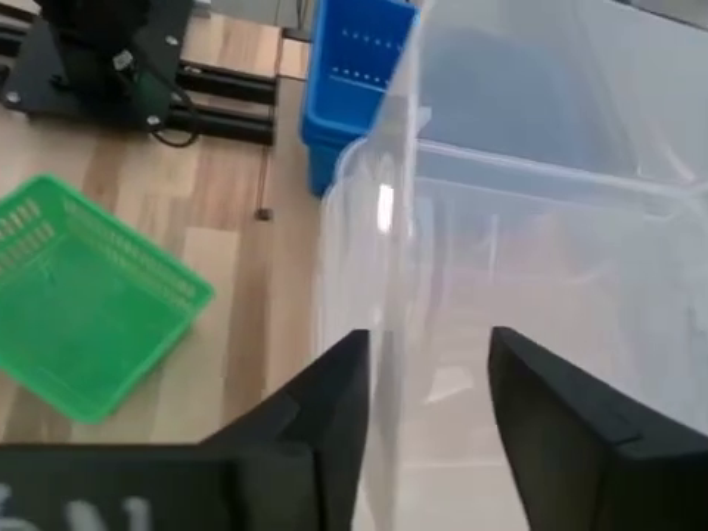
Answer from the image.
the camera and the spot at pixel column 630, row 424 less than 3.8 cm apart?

no

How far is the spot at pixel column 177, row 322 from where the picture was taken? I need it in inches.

The spot at pixel column 177, row 322 sits about 15.2 in away.

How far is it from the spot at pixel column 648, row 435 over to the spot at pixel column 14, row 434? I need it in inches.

About 15.2 in.

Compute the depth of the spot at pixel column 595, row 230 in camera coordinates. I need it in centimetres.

That's 23.4 cm.

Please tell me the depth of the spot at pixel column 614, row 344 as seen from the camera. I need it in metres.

Roughly 0.227 m from the viewpoint.

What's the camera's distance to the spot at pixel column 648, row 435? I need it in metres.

The depth is 0.058 m.

